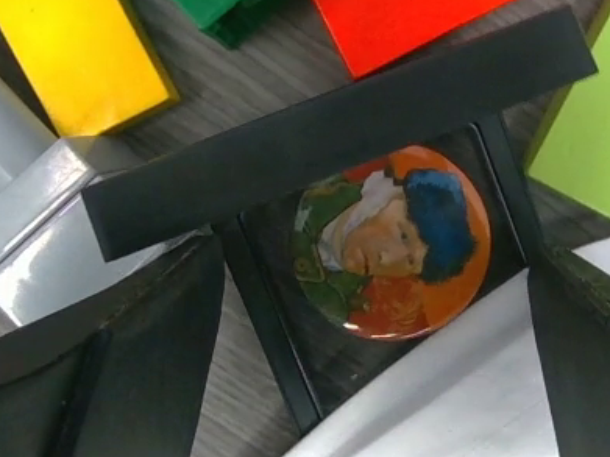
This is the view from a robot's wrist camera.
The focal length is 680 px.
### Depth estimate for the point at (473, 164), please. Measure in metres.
~0.146m

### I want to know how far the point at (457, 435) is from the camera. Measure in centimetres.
~15.5cm

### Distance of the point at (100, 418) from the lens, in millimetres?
~94mm

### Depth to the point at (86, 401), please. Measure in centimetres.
~8.9cm

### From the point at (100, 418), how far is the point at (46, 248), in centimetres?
~5.0cm

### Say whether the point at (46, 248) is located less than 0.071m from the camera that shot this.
No

